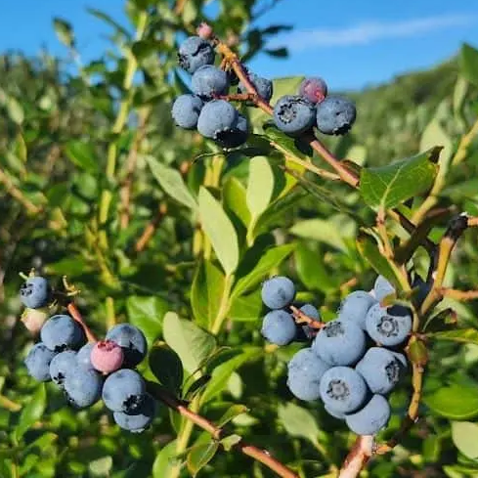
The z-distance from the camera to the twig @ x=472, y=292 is 325 mm.
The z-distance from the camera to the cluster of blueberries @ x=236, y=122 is 351 mm.
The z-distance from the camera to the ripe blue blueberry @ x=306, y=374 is 332 mm.
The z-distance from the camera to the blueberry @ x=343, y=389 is 319 mm.
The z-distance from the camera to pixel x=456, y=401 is 479 mm.
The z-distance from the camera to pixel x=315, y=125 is 344 mm.
